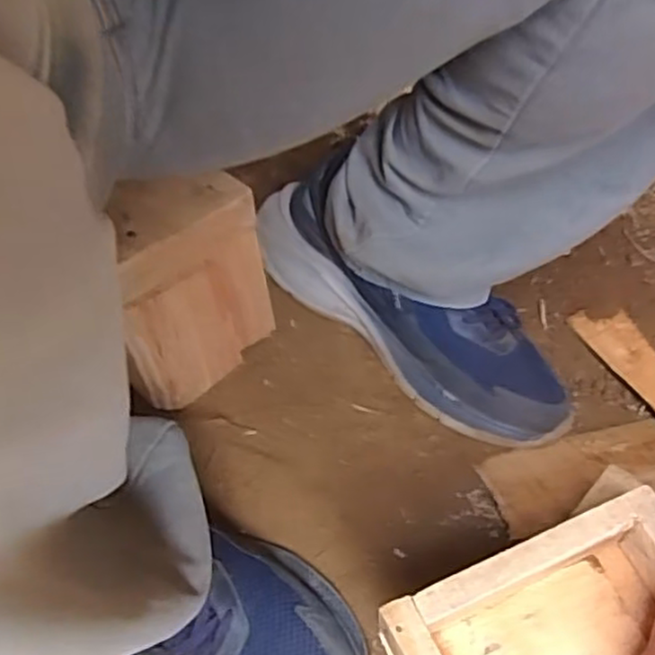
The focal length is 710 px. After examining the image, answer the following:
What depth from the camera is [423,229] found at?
50.1 centimetres

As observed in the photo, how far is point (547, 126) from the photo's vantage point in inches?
14.68

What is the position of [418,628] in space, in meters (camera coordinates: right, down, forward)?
(0.040, 0.134, 0.294)

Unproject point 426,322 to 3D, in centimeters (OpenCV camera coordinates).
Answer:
(7.8, -0.1, 54.6)

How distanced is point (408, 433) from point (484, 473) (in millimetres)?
64

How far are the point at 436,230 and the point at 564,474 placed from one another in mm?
194

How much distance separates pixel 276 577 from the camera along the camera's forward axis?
402mm

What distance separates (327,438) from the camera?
1.679 ft

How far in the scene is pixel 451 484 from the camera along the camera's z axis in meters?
0.493

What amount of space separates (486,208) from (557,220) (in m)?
0.049

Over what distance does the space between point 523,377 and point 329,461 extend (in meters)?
0.166

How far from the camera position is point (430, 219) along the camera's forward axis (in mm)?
498

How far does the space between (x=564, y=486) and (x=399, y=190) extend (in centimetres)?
23.4

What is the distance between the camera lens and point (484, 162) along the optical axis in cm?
42.8

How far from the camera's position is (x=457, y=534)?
463mm

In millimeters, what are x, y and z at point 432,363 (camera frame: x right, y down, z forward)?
(83, 30, 548)

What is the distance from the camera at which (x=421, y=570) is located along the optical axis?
0.438m
